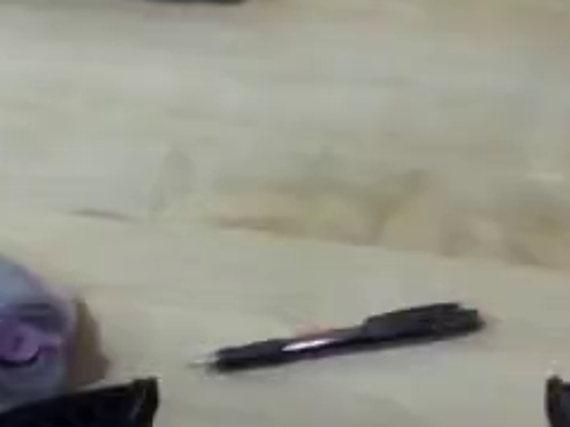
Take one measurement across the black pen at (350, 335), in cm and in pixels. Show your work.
Actual size ~ 13.5 cm
Opposite edges: (203, 358), (481, 315)
Size in the image = sqrt((481 - 203)**2 + (358 - 315)**2) = 281 px
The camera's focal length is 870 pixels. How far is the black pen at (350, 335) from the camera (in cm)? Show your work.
Distance from the camera = focal length * actual size / size in the image = 870 * 13.5 / 281 = 41.8 cm
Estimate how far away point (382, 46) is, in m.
0.47
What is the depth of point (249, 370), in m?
0.43
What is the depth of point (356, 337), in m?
0.41
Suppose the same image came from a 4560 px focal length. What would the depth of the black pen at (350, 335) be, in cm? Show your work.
Distance from the camera = focal length * actual size / size in the image = 4560 * 13.5 / 281 = 219.1 cm
